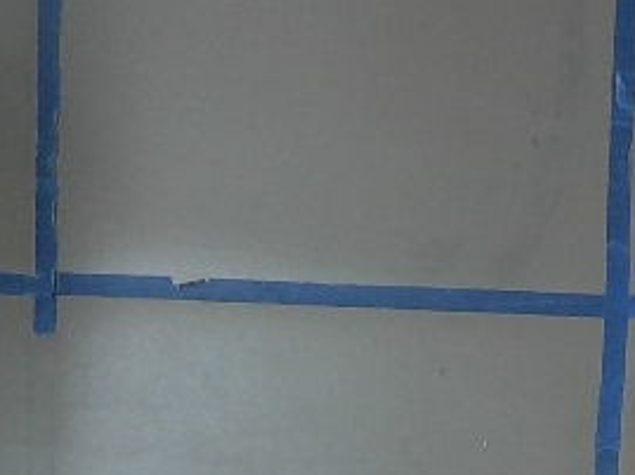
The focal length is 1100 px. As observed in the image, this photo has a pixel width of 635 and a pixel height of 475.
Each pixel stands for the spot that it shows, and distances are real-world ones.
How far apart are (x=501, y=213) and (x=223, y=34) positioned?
139mm

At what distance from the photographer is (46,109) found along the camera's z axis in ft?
1.62

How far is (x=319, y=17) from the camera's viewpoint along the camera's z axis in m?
0.47

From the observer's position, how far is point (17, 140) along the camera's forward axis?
497mm

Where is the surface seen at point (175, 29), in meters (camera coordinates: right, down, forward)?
(-0.058, -0.087, 0.483)

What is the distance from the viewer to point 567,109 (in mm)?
453

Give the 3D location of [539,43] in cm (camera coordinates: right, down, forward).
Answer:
(9.2, -8.1, 45.5)

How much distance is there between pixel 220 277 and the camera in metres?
0.48

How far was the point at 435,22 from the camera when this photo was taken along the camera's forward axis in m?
0.46

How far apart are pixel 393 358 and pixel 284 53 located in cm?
13.6

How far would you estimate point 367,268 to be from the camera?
471mm

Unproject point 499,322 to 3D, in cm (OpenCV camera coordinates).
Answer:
(7.7, 3.6, 46.1)

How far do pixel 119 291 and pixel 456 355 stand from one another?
0.15 meters

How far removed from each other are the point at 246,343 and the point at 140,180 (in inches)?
3.25

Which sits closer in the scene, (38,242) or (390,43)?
(390,43)

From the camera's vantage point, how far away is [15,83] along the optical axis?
0.50 m

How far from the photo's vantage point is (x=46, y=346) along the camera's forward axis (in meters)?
0.50

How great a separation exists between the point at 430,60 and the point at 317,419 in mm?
160

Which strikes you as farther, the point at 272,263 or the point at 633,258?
the point at 272,263

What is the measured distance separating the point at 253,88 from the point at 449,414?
161 millimetres
